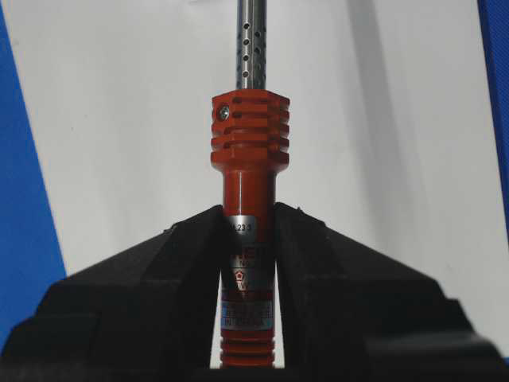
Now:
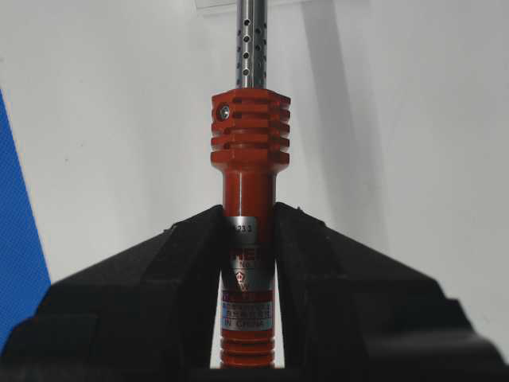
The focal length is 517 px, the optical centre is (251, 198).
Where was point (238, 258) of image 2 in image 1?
moved
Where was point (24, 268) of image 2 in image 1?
[34, 230]
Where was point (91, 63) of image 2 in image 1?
[95, 45]
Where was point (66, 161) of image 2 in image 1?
[72, 130]
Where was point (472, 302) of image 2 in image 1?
[435, 251]
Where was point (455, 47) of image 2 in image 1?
[404, 25]
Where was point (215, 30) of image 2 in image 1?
[200, 15]
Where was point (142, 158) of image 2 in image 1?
[139, 127]
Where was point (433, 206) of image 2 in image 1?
[394, 164]
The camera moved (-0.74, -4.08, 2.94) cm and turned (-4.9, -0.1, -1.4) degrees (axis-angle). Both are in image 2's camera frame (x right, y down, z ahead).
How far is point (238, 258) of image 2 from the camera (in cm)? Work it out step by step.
Match in image 1: it moved, so can't triangulate
Depth ≈ 15.3 cm
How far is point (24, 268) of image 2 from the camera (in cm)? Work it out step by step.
Match in image 1: (34, 230)
Lens distortion: small
Corrected for the turn = (34, 230) rotated by (4.9, 0.1, 1.4) degrees = (35, 180)
Shift in y = 180 − 268 = -88 px
Pixels from centre = 180 − 198 = -18 px
Depth = (focal length × move down − pixels from centre × move ahead) ÷ shift = (517 × (-4.08) − (-18) × 2.94) ÷ (-88) = (-2109.36 − (-52.92)) ÷ (-88) = -2056.44 ÷ (-88) = 23.4 cm
